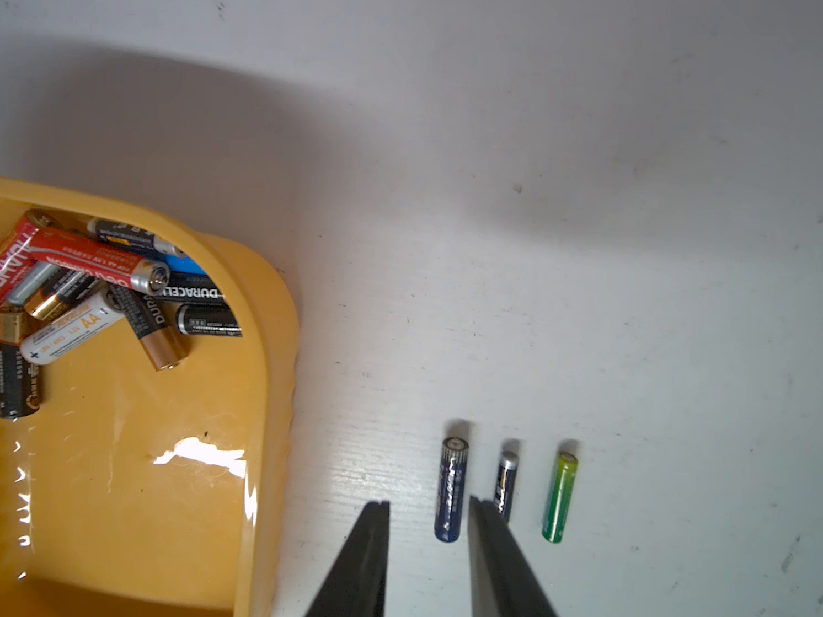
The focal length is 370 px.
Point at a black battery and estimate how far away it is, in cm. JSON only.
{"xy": [201, 319], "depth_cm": 16.6}
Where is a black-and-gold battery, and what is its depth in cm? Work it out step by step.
Location: (17, 390)
Edge pixels: (14, 306), (18, 417)
Span in the image = sqrt((18 - 14)^2 + (417 - 306)^2) = 111 px
Actual span: about 4.9 cm
Distance from the camera = focal length * actual span / span in the image = 370 * 4.9 / 111 = 16.3 cm
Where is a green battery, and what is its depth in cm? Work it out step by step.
Location: (565, 468)
Edge pixels: (550, 541), (568, 452)
Span in the image = sqrt((568 - 550)^2 + (541 - 452)^2) = 91 px
Actual span: about 4.5 cm
Distance from the camera = focal length * actual span / span in the image = 370 * 4.5 / 91 = 18.3 cm
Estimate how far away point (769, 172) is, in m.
0.17
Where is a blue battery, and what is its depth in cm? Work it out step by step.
Location: (455, 448)
Edge pixels: (446, 542), (455, 437)
Span in the image = sqrt((455 - 446)^2 + (542 - 437)^2) = 105 px
Actual span: about 5.0 cm
Distance from the camera = focal length * actual span / span in the image = 370 * 5.0 / 105 = 17.6 cm
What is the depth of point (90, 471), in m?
0.19
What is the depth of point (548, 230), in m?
0.17
